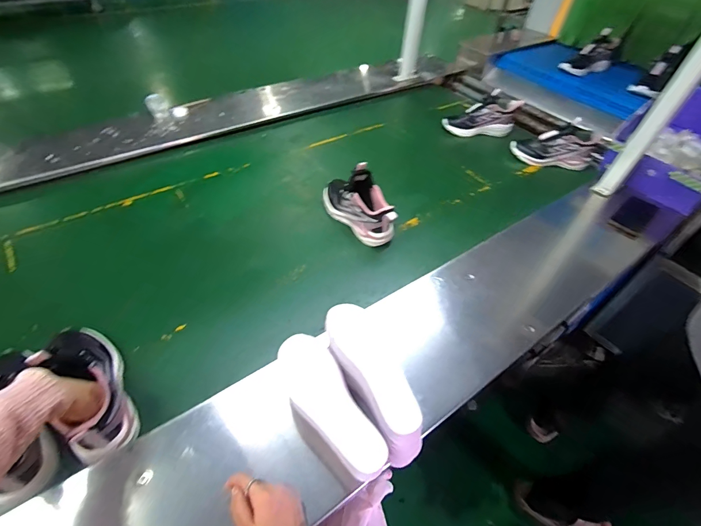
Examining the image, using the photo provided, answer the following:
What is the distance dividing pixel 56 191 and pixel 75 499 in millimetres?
805

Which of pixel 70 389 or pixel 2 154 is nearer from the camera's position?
pixel 70 389

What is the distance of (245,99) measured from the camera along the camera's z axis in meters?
1.240

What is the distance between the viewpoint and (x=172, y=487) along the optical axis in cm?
48.2

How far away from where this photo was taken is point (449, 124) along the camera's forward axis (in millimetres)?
1207

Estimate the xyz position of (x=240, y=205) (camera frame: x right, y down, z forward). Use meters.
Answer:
(-0.290, -0.152, 0.931)

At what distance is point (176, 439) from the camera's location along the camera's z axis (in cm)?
51.3

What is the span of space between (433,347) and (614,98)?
3.988 ft

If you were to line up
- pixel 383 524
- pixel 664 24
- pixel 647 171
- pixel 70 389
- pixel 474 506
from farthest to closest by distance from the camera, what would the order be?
pixel 664 24 → pixel 474 506 → pixel 647 171 → pixel 383 524 → pixel 70 389

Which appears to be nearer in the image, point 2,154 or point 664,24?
point 2,154

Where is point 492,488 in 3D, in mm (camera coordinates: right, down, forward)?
(428, 681, 1067)

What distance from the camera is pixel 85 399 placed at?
0.456 metres

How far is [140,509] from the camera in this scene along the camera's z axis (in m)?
0.469

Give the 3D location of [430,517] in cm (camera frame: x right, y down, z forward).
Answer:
(23.4, 74.0, 103.0)

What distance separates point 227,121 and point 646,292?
1.485 meters

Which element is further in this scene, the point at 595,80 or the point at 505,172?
the point at 595,80

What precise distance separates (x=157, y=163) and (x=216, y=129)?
0.209 metres

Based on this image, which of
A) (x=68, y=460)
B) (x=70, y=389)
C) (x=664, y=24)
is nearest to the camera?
(x=70, y=389)

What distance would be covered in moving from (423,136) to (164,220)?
0.844 m

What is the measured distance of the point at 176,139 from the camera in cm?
108.9

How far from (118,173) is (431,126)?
102.2 cm

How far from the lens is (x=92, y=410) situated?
470 mm

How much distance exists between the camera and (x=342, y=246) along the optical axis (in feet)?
2.772
